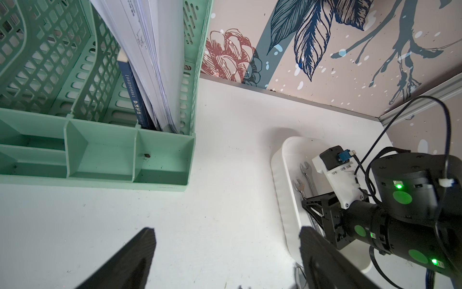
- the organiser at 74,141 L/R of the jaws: Left.
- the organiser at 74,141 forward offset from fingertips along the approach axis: 14.0 centimetres.
